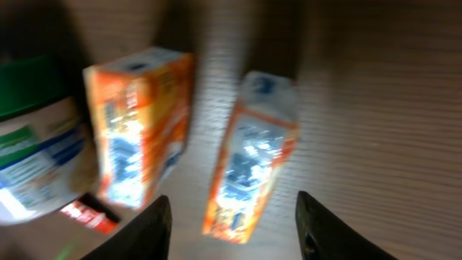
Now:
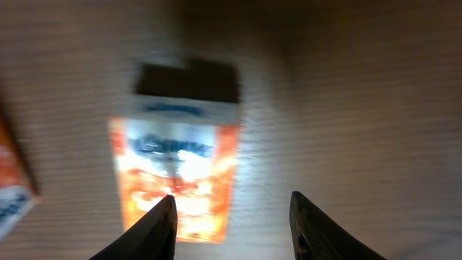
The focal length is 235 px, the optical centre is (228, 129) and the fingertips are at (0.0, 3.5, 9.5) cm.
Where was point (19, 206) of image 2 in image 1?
[178, 158]
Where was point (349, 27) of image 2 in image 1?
out of view
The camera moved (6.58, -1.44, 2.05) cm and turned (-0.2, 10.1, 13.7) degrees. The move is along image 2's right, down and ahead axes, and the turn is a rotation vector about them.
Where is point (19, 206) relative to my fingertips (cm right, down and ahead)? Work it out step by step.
Match in image 1: (178, 158)
Lens distortion: small
With the camera's turn undone = (178, 158) rotated by (0.2, -10.1, -13.7) degrees = (142, 175)
Parallax in x = 142 - 19 = 123 px
Pixels from centre = 142 - 228 = -86 px
Depth = (focal length * move right - pixels from centre * move ahead) / parallax = (235 * 6.58 - (-86) * 2.05) / 123 = (1546.3 - (-176.3)) / 123 = 1722.6 / 123 = 14.0 cm
Right of the camera: about -12.6 cm
Down from the camera: about 4.7 cm
Offset = (right, down, depth) - fingertips = (-12.6, 4.7, 14.0) - (0.0, 3.5, 9.5) = (-12.6, 1.2, 4.5) cm
Is that point where the fingertips would close? no
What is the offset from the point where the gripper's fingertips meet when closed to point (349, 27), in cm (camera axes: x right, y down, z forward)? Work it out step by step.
Match in image 1: out of view, so can't triangulate
Depth by eye: about 9.8 cm
Right of the camera = (x - centre x) * depth / focal length = (349 - 228) * 9.8 / 235 = 5.0 cm
Down from the camera = (y - centre y) * depth / focal length = (27 - 129) * 9.8 / 235 = -4.3 cm
Offset = (right, down, depth) - fingertips = (5.0, -4.3, 9.8) - (0.0, 3.5, 9.5) = (5.0, -7.8, 0.3) cm
Is that point where the fingertips would close? no
